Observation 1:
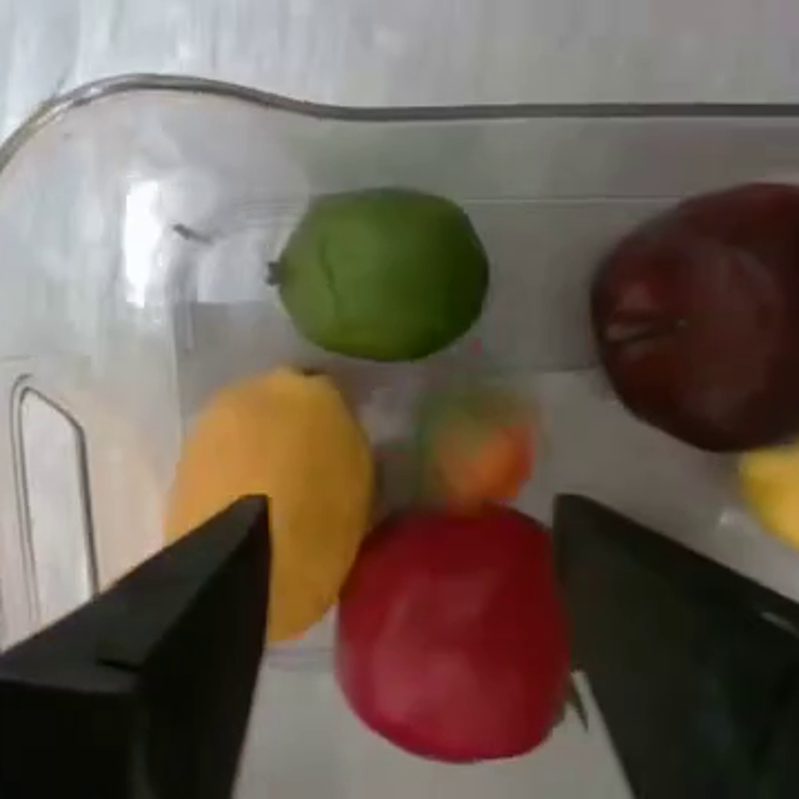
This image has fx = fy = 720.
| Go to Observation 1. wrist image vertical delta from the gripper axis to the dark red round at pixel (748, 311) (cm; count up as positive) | 1.9 |
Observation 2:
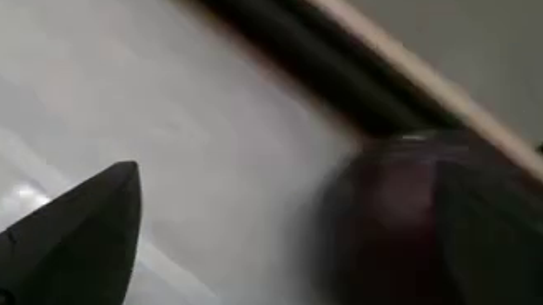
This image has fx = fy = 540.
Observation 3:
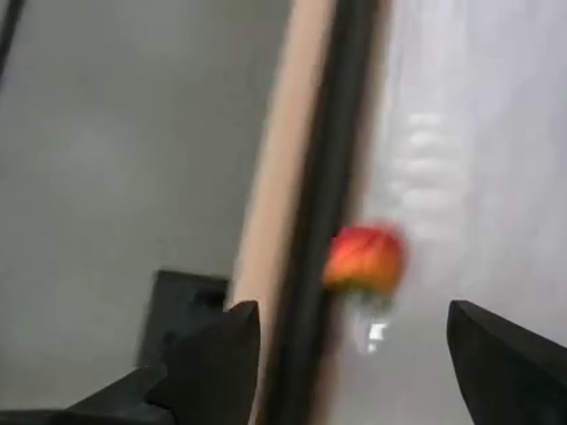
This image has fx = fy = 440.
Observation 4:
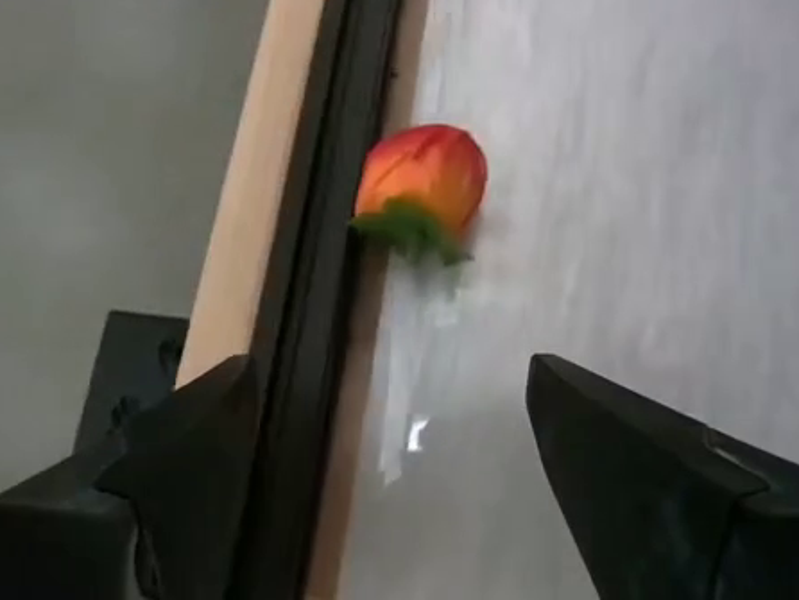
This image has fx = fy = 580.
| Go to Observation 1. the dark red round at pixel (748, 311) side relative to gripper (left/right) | right |
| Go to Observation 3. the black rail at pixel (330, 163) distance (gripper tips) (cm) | 9.3 |
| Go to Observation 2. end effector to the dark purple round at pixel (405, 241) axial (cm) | 2.5 |
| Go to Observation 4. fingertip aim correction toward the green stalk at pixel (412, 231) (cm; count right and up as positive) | 0.8, 1.9 |
